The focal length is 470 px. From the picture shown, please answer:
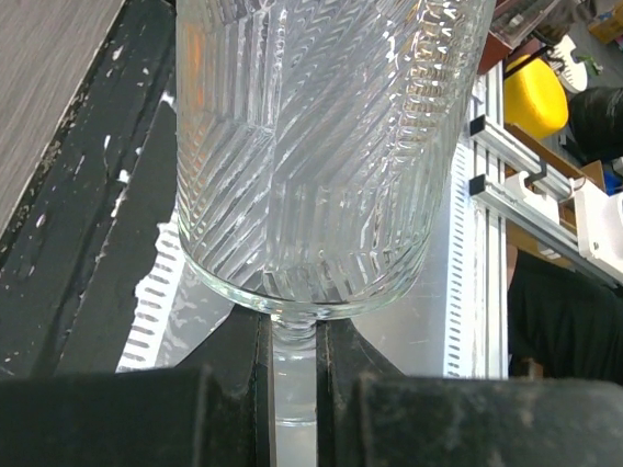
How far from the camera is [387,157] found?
0.091 meters

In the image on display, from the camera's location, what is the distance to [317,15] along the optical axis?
7.7 centimetres

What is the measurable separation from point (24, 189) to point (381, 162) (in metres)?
0.361

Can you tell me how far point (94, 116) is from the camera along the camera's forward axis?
1.350 feet

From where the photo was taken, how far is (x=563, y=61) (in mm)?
2313

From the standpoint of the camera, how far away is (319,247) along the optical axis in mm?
96

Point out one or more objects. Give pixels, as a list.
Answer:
- wine glass (317, 138)

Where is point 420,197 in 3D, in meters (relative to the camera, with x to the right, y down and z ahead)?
(0.023, -0.008, 0.101)

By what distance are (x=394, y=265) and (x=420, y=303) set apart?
49.0 cm

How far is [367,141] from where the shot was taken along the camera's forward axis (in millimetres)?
88

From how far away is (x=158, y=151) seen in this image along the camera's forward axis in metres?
0.435

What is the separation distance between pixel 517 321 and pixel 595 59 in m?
3.524

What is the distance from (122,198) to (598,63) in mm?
4195

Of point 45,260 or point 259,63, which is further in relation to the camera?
point 45,260

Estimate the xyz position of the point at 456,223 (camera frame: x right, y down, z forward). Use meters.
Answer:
(0.204, -0.014, 0.665)

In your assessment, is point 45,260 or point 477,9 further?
point 45,260

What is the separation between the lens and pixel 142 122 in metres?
0.436
